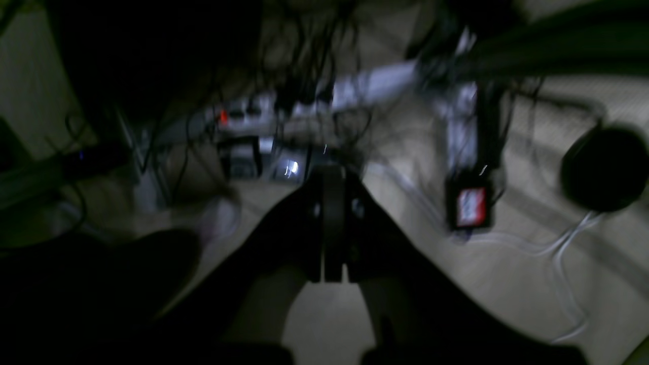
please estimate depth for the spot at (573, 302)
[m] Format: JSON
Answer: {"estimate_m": 0.755}
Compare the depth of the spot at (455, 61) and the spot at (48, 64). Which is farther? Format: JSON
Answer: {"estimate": "spot at (48, 64)"}
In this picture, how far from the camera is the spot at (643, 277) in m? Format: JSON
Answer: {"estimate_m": 0.709}
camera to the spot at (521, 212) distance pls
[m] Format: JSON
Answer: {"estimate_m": 0.700}
